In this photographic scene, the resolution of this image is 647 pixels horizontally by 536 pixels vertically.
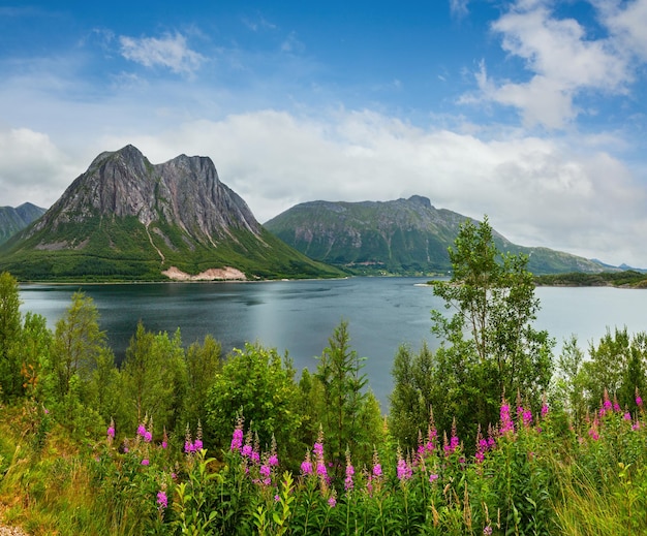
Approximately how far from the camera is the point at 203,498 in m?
5.42

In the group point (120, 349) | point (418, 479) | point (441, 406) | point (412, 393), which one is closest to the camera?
point (418, 479)

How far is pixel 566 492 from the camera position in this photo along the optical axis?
620 cm

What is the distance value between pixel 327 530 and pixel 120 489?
4235 mm

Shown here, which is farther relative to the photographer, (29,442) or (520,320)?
(520,320)

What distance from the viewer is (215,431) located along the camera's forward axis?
1089 inches

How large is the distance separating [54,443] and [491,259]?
23635 millimetres

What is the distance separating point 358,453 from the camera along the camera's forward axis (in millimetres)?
24156

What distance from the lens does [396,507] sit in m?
6.19

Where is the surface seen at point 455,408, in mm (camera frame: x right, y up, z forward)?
(7590, -8096, 20953)

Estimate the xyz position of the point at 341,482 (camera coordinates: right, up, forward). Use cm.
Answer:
(62, -736, 1246)

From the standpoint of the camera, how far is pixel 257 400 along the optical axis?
25.2 m

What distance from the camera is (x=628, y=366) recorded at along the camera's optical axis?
35625mm

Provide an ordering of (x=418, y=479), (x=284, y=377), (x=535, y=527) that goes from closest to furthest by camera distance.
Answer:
1. (x=535, y=527)
2. (x=418, y=479)
3. (x=284, y=377)

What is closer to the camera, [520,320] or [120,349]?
[520,320]

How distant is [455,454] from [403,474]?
1.54 m

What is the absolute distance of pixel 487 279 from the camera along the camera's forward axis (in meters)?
23.1

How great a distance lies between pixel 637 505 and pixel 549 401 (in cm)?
1534

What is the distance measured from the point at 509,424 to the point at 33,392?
39.3 feet

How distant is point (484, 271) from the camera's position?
23188mm

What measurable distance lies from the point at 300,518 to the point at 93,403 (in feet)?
109

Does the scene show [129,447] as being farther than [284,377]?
No

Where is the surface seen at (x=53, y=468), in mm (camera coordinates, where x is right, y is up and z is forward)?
(-5349, -3968, 7199)
